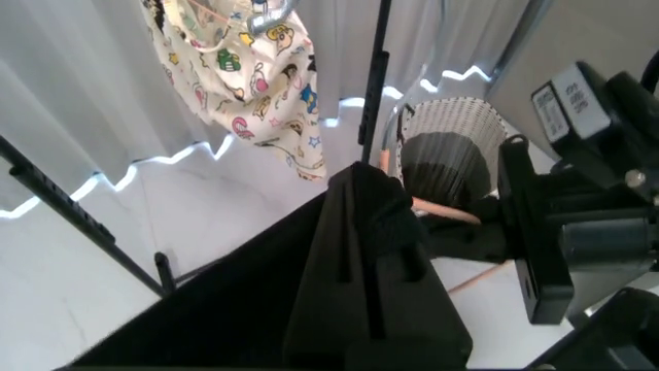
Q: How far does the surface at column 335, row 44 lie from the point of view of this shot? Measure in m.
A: 1.368 m
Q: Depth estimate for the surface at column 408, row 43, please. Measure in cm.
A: 161.3 cm
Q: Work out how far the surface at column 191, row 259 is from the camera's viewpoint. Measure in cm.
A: 125.7 cm
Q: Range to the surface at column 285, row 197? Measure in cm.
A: 143.5 cm
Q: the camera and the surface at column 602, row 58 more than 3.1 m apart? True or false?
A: False
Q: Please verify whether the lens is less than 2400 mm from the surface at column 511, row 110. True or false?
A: True
